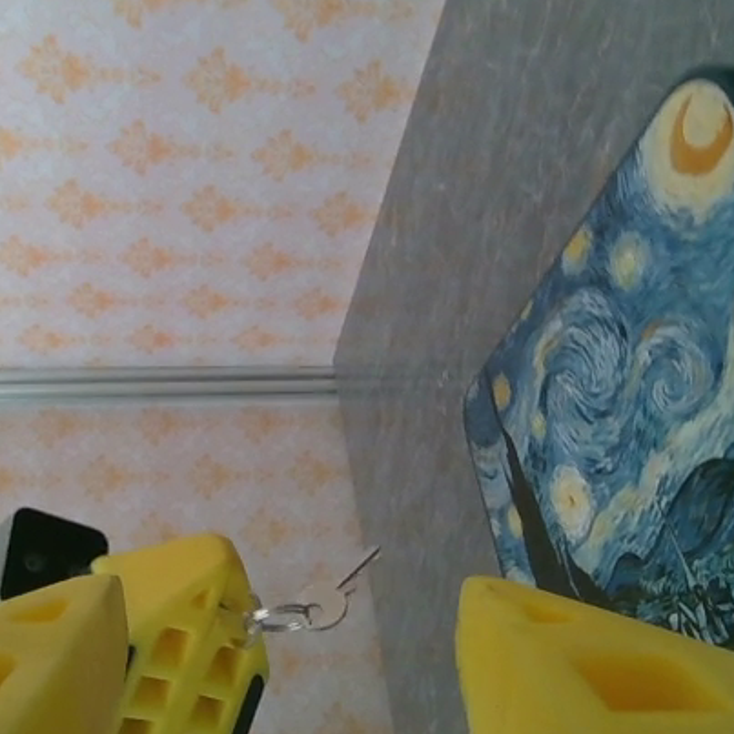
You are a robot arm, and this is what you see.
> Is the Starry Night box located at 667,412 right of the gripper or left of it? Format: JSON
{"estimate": "right"}
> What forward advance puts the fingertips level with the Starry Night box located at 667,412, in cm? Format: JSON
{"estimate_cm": 8.2}
